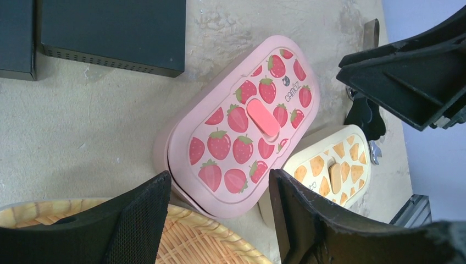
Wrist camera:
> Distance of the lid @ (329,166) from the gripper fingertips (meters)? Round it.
around 0.19 meters
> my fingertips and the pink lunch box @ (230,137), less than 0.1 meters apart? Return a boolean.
true
